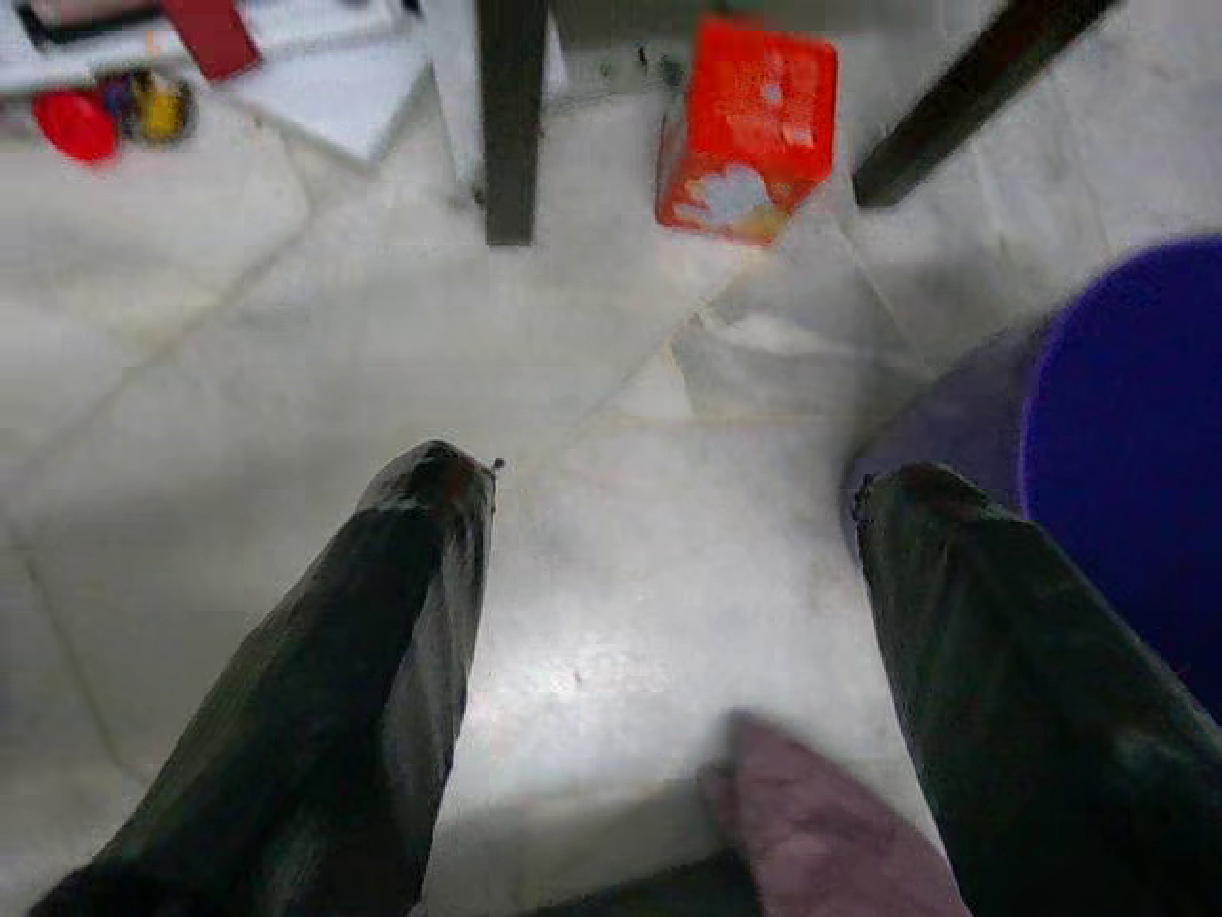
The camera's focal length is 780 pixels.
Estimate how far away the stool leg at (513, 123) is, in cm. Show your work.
True size ~ 3.6 cm
Endpoints: (482, 123), (541, 123)
Apparent size = 541 - 482 = 59 px
Depth = focal length * true size / apparent size = 780 * 3.6 / 59 = 47.6 cm
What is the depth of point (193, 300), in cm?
61.7
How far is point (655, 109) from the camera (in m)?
0.69
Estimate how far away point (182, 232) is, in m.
0.62
